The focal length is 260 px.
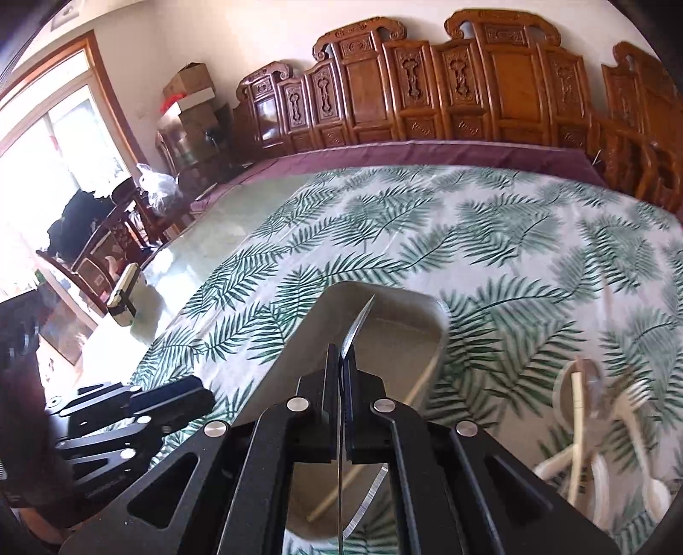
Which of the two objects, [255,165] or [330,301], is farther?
[255,165]

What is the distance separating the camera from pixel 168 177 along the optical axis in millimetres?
1431

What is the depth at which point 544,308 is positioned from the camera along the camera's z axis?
0.215 m

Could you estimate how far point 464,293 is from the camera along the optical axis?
10.44 inches

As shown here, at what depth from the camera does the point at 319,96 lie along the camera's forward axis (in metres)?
1.136

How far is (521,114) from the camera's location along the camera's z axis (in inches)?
27.14

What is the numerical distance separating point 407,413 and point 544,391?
0.185 m

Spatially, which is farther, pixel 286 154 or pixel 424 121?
pixel 286 154

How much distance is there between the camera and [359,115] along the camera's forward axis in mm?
1101

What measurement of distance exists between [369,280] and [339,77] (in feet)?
4.154

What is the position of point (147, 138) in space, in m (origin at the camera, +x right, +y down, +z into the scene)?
(-1.488, -1.160, 1.378)

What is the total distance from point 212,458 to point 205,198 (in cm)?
156.9

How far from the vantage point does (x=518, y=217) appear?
0.321 meters

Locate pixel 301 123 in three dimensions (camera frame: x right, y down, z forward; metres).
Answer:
(-0.224, -0.949, 1.293)

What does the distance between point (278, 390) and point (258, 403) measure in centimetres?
2.3

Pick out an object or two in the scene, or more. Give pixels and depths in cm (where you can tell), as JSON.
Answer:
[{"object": "spoon", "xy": [355, 328]}, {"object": "tray", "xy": [306, 342], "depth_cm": 23.8}]

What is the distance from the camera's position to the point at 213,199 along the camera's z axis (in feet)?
4.046

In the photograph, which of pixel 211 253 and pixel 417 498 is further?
pixel 211 253
